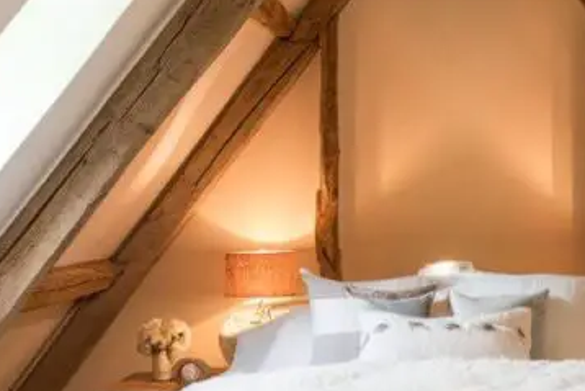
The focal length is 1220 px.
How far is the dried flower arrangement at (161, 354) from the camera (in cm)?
490.6
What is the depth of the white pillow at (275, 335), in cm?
482.0
